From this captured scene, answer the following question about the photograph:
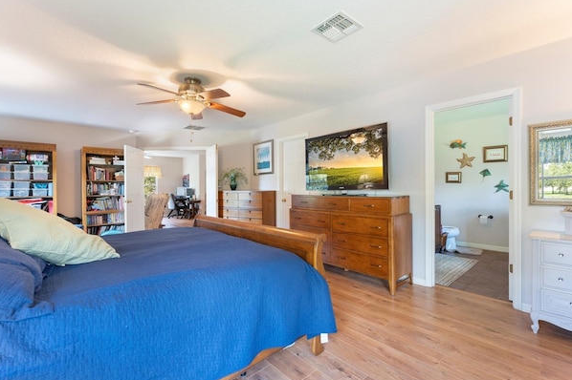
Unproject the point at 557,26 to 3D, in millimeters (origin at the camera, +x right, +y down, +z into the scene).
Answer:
(2080, -1257, 2087)

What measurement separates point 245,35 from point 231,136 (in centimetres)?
385

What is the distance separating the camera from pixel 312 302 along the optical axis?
5.70 feet

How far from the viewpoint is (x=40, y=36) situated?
6.95 ft

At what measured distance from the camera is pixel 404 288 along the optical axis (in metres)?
3.04

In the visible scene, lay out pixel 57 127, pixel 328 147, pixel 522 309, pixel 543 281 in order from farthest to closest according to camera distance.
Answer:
pixel 57 127 → pixel 328 147 → pixel 522 309 → pixel 543 281

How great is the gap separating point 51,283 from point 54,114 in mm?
4249

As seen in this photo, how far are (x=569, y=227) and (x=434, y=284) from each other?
53.4 inches

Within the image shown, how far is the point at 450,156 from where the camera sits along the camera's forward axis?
5.16 metres

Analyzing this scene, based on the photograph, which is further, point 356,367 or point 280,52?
point 280,52

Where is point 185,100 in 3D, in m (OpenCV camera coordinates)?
(-1.04, -0.92, 2.81)

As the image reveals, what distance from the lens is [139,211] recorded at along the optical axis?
17.4ft

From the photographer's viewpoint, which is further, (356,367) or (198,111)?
(198,111)

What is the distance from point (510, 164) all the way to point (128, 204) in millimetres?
5569

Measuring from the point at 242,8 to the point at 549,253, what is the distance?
9.40 ft

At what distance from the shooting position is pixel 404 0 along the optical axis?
1767 mm

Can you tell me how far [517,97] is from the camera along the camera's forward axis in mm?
2502

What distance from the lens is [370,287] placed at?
306 cm

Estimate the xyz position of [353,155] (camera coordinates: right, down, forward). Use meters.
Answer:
(0.90, -0.46, 3.60)

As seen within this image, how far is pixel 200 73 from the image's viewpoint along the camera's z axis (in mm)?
2802

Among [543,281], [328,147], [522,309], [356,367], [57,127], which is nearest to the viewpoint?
[356,367]

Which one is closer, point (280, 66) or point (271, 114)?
point (280, 66)

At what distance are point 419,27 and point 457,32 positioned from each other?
0.36 m
